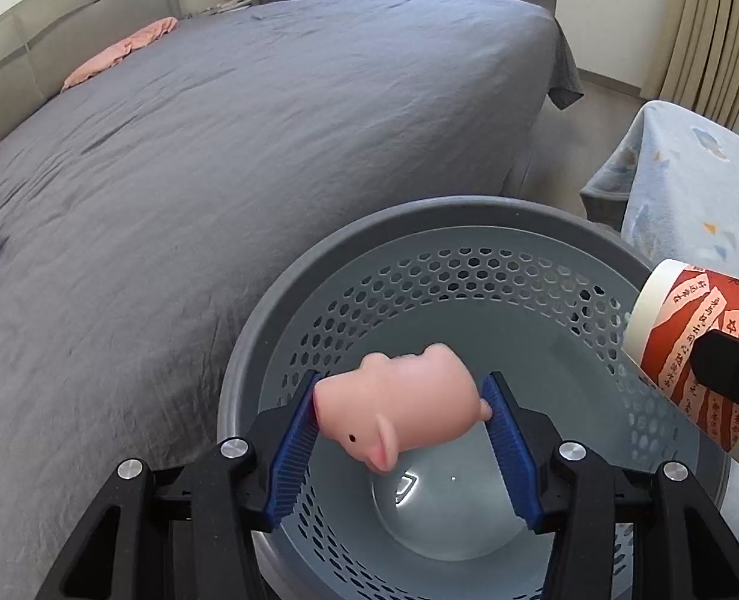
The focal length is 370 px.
Question: What's the range from the camera to the grey basket at (380, 245)? (in cm) Round it. Number only.
Answer: 23

Question: Give the depth of the pink pig toy at (401, 413) relative to the camera. (in cm) Round it. Number only.
Answer: 9

Question: depth of the grey bed at (224, 125)
(in cm) Round it. Number only.
Answer: 31

Question: What's the camera depth reading for the spot at (246, 467)? (in cm) Round it. Number only.
Answer: 7

Question: Which is the more distant of the spot at (648, 88) and the spot at (296, 318)?
Answer: spot at (648, 88)

Question: Compute the depth of the spot at (576, 119) in camera coordinates. (in cm) Round it. Number only.
Answer: 122

Question: Now determine: the spot at (498, 315) or the spot at (220, 300), which is farther from the camera?
Answer: spot at (498, 315)

Question: depth of the spot at (257, 82)
(in cm) Round it. Number only.
Answer: 38

